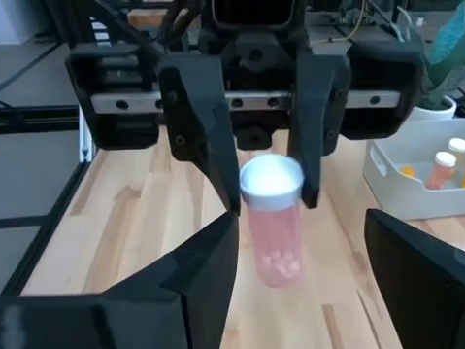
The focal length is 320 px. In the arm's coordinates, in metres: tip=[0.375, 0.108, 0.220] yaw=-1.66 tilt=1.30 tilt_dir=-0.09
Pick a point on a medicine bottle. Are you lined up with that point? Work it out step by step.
Medicine bottle: at (273, 231)
Spot straight below the gripper: below the picture
Gap right in the picture ≈ -0.013 m
Gap up in the picture ≈ 0.006 m
Picture right, in the arm's axes = (cos(yaw), sin(yaw)) = (cos(-1.66), sin(-1.66)) = (-0.089, -0.996)
Picture up, in the arm's axes = (-sin(yaw), cos(yaw)) = (0.996, -0.089)
Move = gap right · picture right + gap up · picture up = -0.013 · (-0.089, -0.996) + 0.006 · (0.996, -0.089) = (0.007, 0.012) m
Target = tip + move = (0.375, 0.108) + (0.007, 0.012) = (0.382, 0.120) m
Length of the move = √(0.007² + 0.012²) = 0.014 m
Lined up (within 0.02 m)? 0.014 < 0.02, so yes
